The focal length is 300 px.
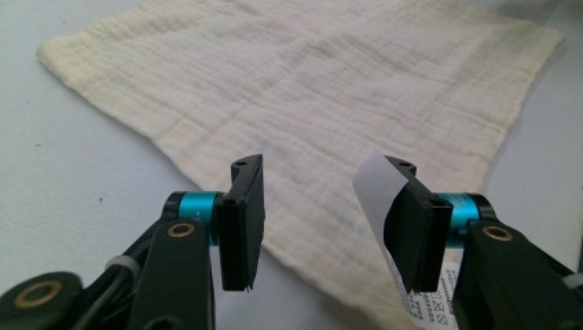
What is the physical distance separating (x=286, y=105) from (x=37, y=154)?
144 mm

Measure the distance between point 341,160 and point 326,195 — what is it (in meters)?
0.026

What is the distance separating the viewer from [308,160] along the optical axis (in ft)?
0.544

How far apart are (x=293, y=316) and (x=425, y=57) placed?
21.5cm

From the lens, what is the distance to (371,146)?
0.571 ft

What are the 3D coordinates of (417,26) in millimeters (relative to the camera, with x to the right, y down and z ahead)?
(114, -123, 265)

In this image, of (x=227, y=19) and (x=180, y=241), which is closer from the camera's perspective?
(x=180, y=241)

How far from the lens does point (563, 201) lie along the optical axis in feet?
0.509

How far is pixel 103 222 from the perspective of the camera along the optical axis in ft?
0.455

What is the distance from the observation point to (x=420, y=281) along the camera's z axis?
0.231 feet

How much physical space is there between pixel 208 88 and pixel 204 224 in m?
0.150

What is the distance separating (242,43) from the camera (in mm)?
239

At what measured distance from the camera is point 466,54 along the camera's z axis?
0.785 ft

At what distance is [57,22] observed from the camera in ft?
0.802

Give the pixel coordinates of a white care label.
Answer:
(374, 189)

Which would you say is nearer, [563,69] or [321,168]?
[321,168]

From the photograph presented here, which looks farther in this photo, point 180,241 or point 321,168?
point 321,168

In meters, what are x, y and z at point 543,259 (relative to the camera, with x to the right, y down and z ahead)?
(0.051, 0.019, 0.060)
